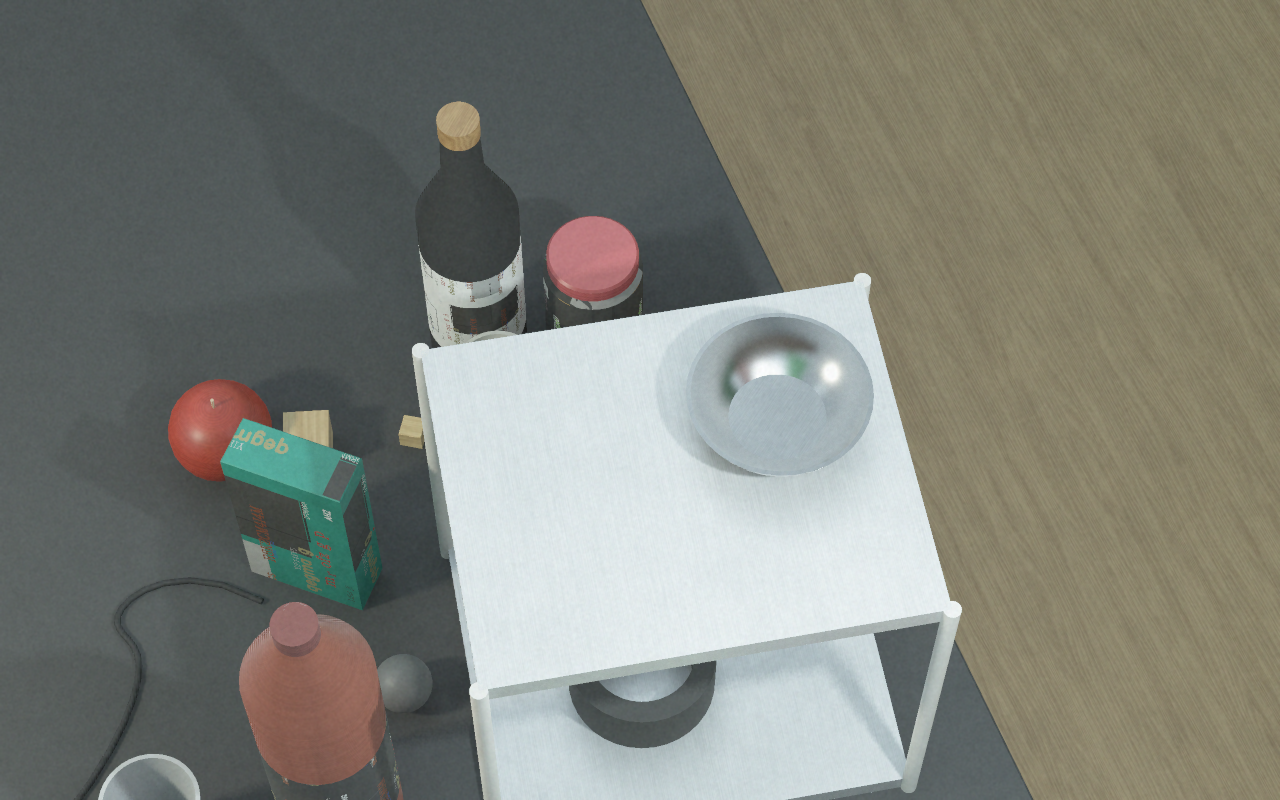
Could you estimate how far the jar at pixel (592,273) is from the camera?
Somewhere near 1.97m.
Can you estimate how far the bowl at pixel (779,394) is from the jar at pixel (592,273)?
Straight line: 0.32m.
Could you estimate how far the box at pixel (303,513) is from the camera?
Approximately 1.84m.
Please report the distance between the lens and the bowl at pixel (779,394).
It's about 1.69m away.
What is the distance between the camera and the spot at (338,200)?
2.13m or so.
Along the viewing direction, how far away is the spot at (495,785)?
Its depth is about 1.72m.
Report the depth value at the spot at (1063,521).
Somewhere near 2.69m.
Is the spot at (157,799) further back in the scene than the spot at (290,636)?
Yes
